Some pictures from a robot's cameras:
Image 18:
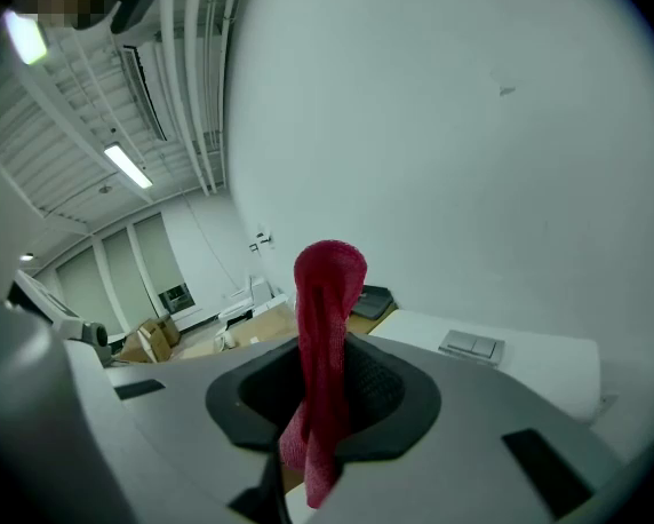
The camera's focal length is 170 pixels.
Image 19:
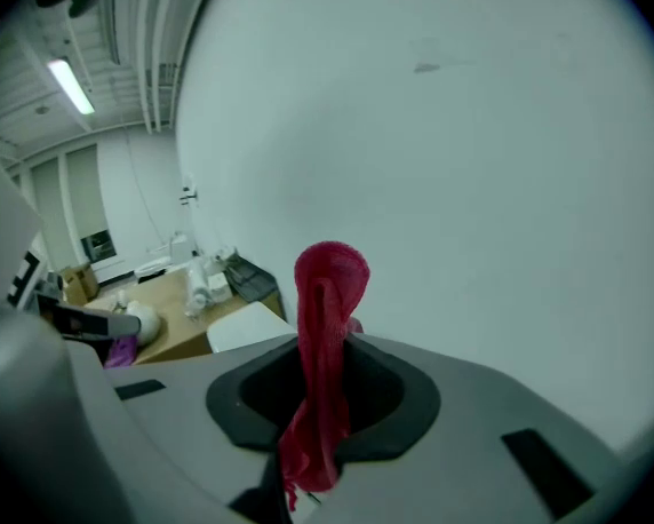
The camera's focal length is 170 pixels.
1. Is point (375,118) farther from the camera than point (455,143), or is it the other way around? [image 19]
Point (375,118) lies farther out.
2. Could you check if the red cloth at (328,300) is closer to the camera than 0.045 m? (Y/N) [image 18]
N.
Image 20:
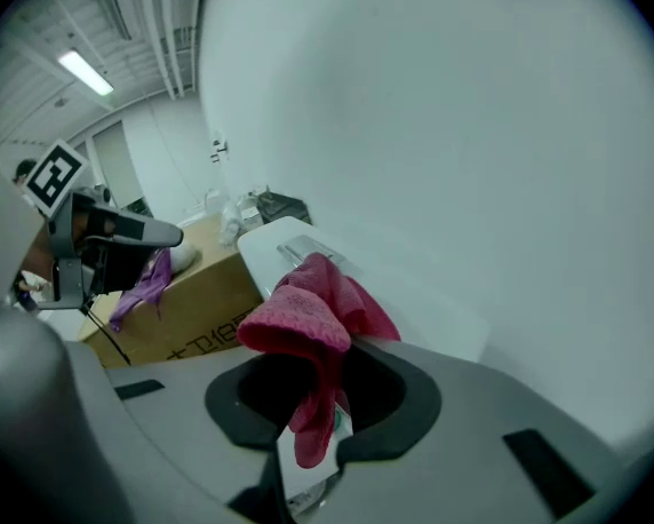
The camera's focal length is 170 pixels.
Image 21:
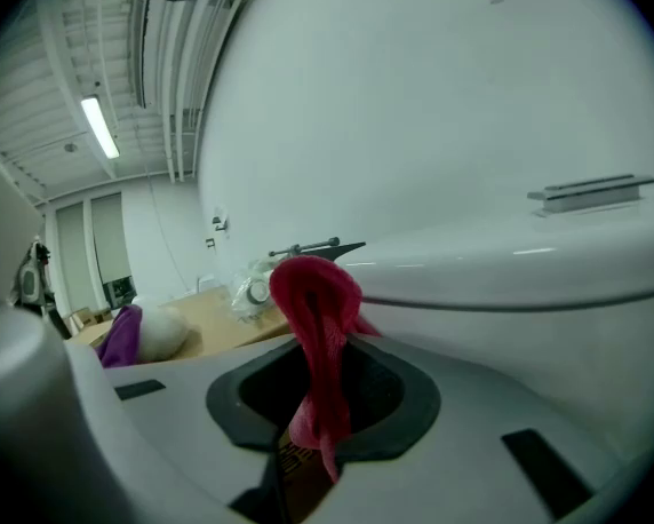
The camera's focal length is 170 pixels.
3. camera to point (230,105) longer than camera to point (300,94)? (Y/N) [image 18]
Y.
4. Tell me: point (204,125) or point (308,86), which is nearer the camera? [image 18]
Point (308,86) is the nearer one.
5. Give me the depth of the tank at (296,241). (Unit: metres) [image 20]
The tank at (296,241) sits about 0.251 m away.
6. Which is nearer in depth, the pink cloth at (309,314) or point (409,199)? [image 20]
The pink cloth at (309,314), it seems.
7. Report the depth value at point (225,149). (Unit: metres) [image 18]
It's roughly 1.930 m from the lens.
